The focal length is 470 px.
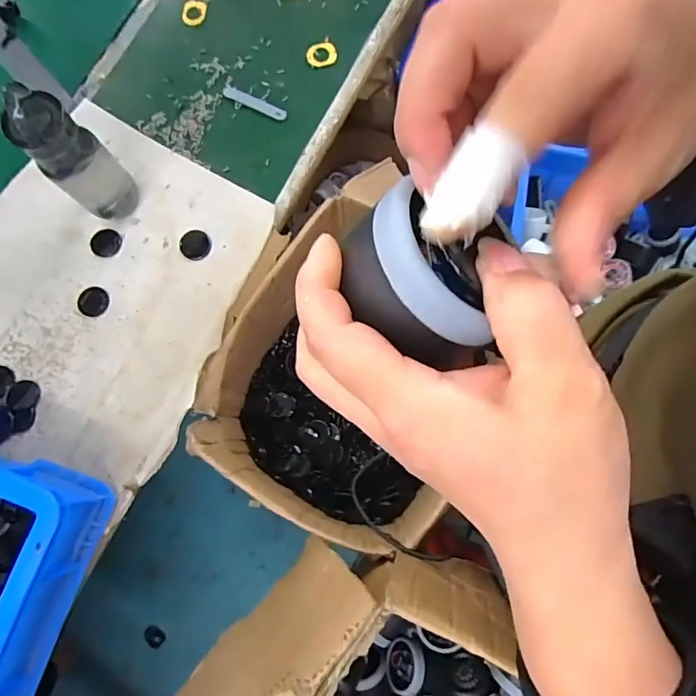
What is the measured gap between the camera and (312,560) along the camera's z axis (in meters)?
0.539

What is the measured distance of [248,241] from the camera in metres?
0.586

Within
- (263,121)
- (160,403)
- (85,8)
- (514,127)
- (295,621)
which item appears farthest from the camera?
(85,8)

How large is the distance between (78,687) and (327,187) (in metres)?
1.374

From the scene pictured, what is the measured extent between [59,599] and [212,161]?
545mm

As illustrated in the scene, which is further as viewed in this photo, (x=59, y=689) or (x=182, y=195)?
(x=59, y=689)

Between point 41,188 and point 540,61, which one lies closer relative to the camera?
point 540,61

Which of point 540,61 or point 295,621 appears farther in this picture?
point 295,621

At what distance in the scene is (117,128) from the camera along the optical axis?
631 millimetres

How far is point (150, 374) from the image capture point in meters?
0.566

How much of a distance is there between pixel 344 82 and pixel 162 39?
270 mm

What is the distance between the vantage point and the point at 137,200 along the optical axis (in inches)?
24.05

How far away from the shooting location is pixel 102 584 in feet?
3.883

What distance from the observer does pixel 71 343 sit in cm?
57.7

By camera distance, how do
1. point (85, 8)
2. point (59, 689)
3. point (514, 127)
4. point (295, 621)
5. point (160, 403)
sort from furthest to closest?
point (59, 689) → point (85, 8) → point (160, 403) → point (295, 621) → point (514, 127)

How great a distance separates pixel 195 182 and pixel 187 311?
0.172 metres

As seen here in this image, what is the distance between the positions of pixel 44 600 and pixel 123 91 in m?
0.625

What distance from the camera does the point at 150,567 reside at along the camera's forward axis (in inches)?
48.45

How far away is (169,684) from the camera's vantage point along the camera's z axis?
3.857 feet

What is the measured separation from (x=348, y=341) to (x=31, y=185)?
637 millimetres

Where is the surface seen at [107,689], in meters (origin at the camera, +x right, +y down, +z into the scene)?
(-0.589, 0.834, 1.159)

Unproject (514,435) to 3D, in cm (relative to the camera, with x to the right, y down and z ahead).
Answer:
(4.3, 2.3, 12.4)

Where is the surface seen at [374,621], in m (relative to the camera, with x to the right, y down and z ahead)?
(0.023, 0.236, 0.409)
